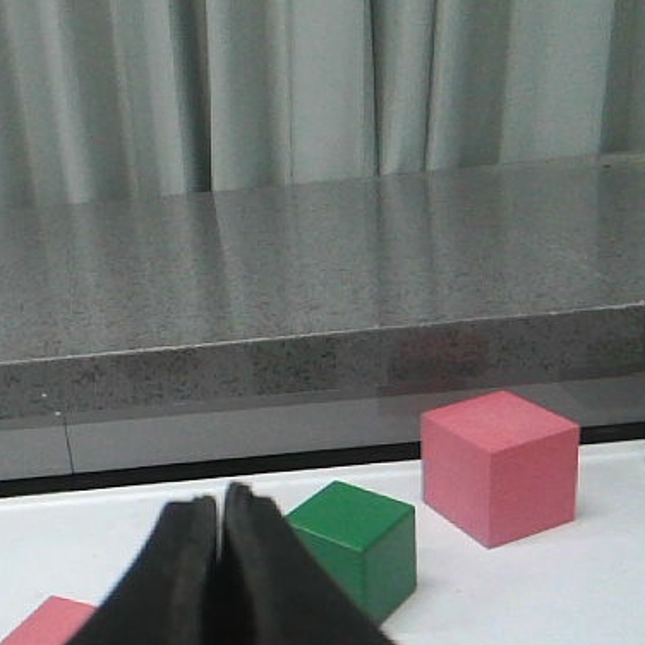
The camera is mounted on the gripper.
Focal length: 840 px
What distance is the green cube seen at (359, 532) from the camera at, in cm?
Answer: 39.8 centimeters
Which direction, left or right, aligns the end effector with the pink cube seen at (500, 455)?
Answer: right
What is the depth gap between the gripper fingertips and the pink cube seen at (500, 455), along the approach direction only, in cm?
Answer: 29.9 centimeters
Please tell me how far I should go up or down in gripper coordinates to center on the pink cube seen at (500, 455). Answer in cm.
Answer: down by 13.0 centimeters
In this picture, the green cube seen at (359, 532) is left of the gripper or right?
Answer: right
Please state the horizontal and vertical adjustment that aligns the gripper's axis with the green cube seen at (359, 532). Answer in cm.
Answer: right by 7.1 centimeters; down by 14.3 centimeters
